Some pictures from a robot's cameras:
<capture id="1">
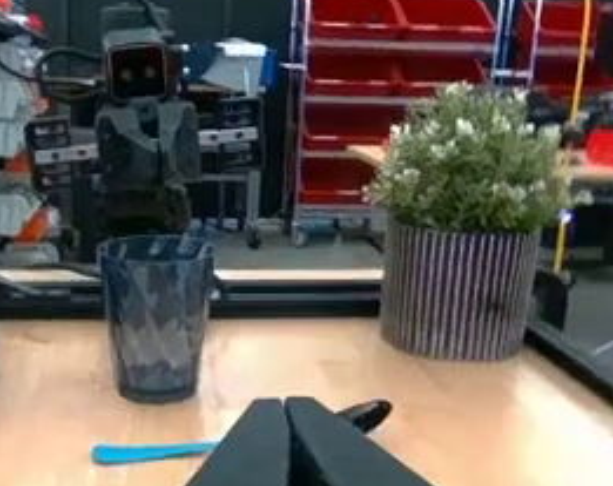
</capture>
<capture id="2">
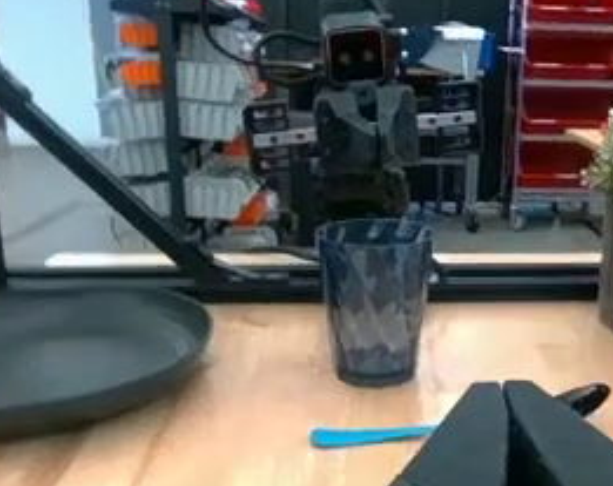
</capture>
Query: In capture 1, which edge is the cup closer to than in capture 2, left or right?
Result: Left.
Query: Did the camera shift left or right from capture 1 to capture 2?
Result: Left.
